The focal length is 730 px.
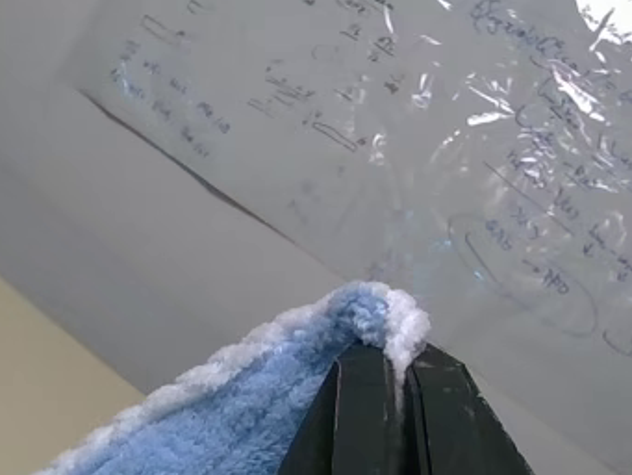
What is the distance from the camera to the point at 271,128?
0.901 meters

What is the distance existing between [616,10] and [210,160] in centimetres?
49.3

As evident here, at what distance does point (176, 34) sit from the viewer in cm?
94.2

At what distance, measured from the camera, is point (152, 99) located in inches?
37.23

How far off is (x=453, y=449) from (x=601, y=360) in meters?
0.746

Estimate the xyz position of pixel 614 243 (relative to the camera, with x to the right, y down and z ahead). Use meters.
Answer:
(0.320, 0.008, 0.780)

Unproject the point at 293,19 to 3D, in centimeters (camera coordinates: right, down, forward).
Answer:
(-2.6, -26.1, 90.4)

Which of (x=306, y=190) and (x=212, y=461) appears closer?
(x=212, y=461)

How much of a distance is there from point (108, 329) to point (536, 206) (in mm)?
559

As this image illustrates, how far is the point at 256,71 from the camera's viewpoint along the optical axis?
91.1cm

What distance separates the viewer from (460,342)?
0.817m

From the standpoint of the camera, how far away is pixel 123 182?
3.134ft

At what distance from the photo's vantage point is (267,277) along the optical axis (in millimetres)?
895

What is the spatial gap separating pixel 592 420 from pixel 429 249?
0.842 ft

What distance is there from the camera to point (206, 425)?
0.439 feet

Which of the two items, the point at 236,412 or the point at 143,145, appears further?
the point at 143,145

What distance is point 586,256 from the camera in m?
0.787

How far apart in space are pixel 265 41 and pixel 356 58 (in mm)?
117

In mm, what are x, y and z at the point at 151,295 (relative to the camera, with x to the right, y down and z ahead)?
(-212, 76, 937)

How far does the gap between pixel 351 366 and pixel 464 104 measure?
2.512ft

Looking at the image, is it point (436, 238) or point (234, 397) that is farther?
point (436, 238)
